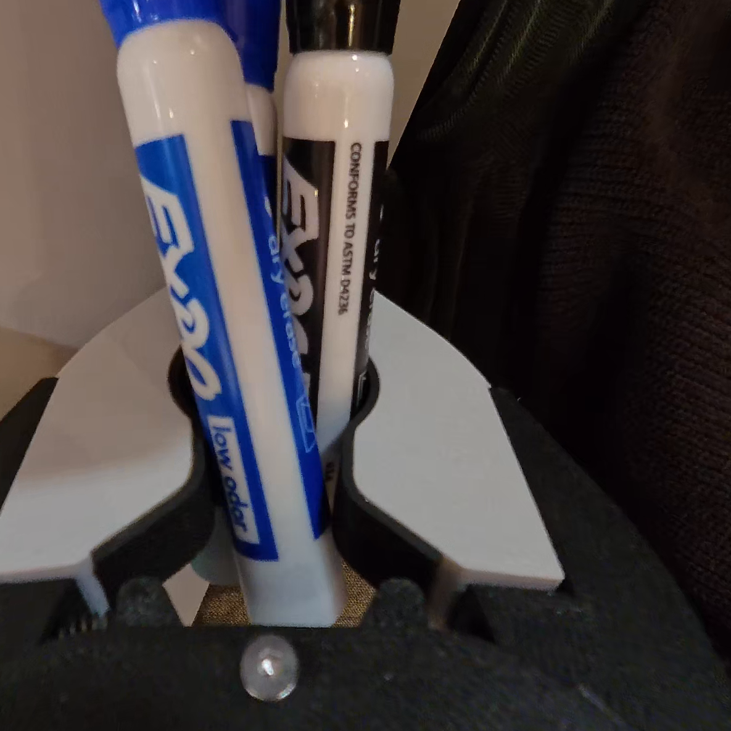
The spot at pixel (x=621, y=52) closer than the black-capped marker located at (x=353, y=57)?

no

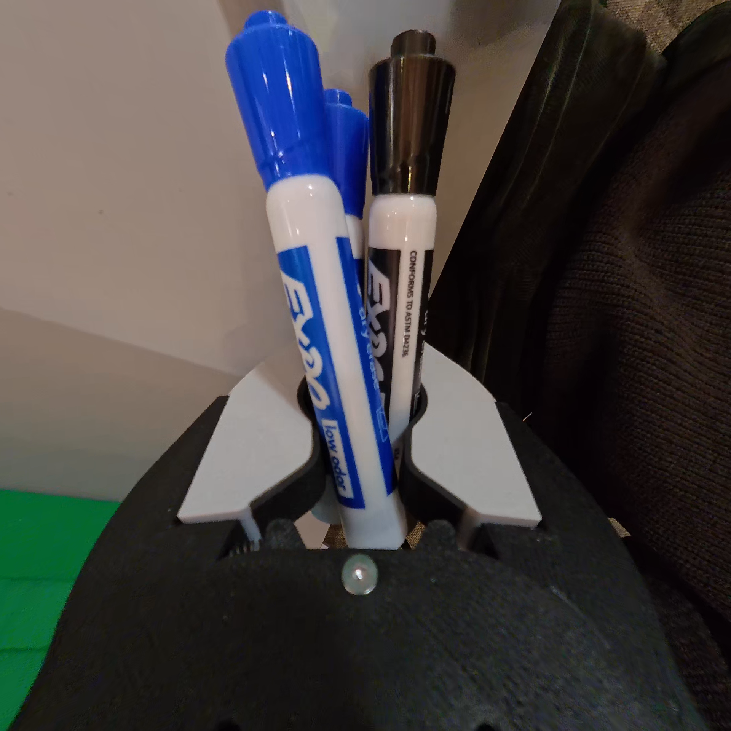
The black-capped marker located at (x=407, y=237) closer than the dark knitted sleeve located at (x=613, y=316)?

yes

